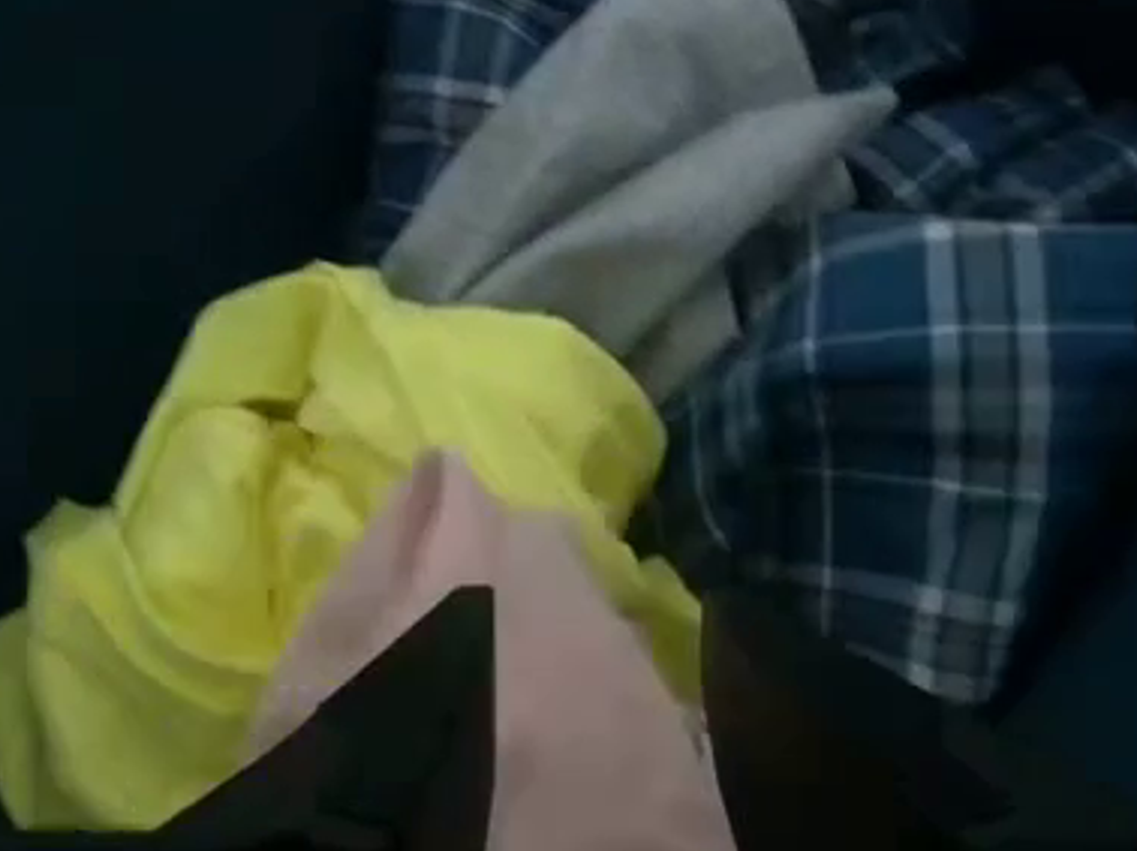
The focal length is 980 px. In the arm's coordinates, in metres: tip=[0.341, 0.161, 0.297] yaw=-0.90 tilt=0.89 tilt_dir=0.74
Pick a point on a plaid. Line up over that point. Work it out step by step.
Plaid: pixel (930, 431)
Spot straight below the gripper: (608, 797)
Offset right in the picture ≈ 0.078 m
Offset up in the picture ≈ 0.080 m
Picture right, in the arm's axes = (cos(yaw), sin(yaw)) = (cos(-0.90), sin(-0.90)) = (0.622, -0.783)
Picture up, in the arm's axes = (-sin(yaw), cos(yaw)) = (0.783, 0.622)
Move = offset right × picture right + offset up × picture up = 0.078 × (0.622, -0.783) + 0.080 × (0.783, 0.622) = (0.111, -0.011) m
New position = tip + move = (0.341, 0.161) + (0.111, -0.011) = (0.452, 0.150) m
Distance to move = √(0.111² + (-0.011)²) = 0.112 m
Lined up to begin with (within 0.02 m)? 0.112 ≥ 0.02, so no
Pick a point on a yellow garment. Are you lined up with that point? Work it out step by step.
Yellow garment: pixel (224, 566)
Spot straight below the gripper: (608, 797)
Offset right in the picture ≈ -0.093 m
Offset up in the picture ≈ 0.064 m
Picture right, in the arm's axes = (cos(yaw), sin(yaw)) = (cos(-0.90), sin(-0.90)) = (0.622, -0.783)
Picture up, in the arm's axes = (-sin(yaw), cos(yaw)) = (0.783, 0.622)
Move = offset right × picture right + offset up × picture up = -0.093 × (0.622, -0.783) + 0.064 × (0.783, 0.622) = (-0.008, 0.113) m
New position = tip + move = (0.341, 0.161) + (-0.008, 0.113) = (0.333, 0.274) m
Distance to move = √((-0.008)² + 0.113²) = 0.113 m
Lined up (within 0.02 m)? 0.113 ≥ 0.02, so no
